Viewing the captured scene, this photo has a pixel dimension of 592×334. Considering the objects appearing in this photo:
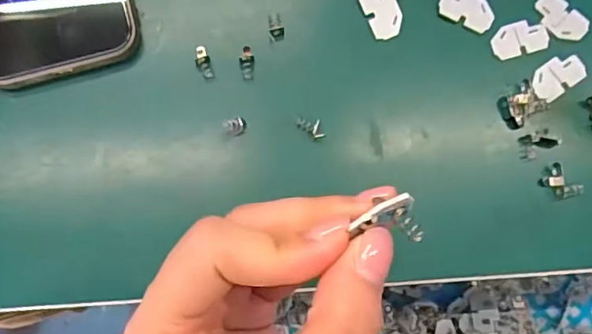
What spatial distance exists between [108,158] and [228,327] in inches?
4.55

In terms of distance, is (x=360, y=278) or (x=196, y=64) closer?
(x=360, y=278)

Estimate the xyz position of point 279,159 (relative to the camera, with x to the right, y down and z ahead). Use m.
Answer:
(-0.008, -0.004, 0.261)

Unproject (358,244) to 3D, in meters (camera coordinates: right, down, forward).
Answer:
(0.017, 0.022, 0.154)

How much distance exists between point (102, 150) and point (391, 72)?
5.69 inches

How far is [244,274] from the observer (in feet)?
0.48

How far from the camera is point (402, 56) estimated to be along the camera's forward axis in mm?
267

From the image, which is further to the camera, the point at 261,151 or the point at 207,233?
the point at 261,151

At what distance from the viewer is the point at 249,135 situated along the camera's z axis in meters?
0.26

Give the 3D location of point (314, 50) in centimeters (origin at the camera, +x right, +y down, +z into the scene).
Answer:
(0.8, -5.6, 26.4)

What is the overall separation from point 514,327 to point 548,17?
0.21 m

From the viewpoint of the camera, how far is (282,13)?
0.27m

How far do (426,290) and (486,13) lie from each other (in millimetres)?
189

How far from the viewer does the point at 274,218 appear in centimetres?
16.5

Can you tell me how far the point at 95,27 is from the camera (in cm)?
25.0

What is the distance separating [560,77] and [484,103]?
0.04m

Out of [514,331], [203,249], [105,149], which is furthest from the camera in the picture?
[514,331]

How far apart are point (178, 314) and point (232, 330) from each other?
1.41 inches

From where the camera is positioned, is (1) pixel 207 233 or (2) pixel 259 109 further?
(2) pixel 259 109

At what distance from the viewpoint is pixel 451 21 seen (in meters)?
0.27

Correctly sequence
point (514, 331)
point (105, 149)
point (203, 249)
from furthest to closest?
point (514, 331)
point (105, 149)
point (203, 249)

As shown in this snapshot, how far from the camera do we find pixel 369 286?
5.89 inches

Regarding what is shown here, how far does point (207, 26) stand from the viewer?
26.2 centimetres
